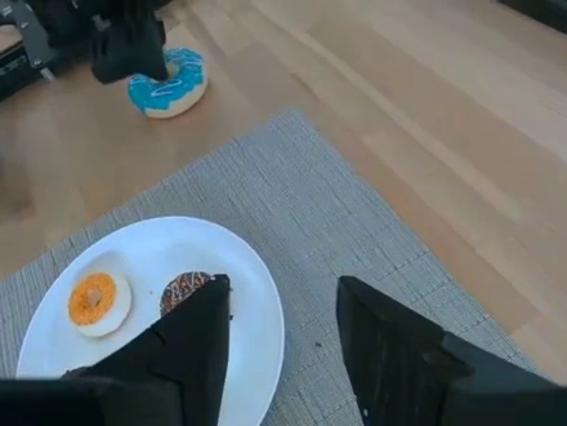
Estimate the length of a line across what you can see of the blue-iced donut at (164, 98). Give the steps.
Actual size ≈ 8.2 cm
Edges: (140, 109), (203, 58)
Size in the image = √((203 − 140)² + (109 − 58)²) = 81 px
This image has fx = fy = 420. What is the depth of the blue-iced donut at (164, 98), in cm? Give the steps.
Depth = focal length × actual size / size in the image = 420 × 8.2 / 81 = 42.5 cm
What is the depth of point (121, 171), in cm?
40.8
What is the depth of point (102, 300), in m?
0.305
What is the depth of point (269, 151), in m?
0.368
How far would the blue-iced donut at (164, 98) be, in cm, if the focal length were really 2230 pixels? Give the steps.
Depth = focal length × actual size / size in the image = 2230 × 8.2 / 81 = 225.8 cm
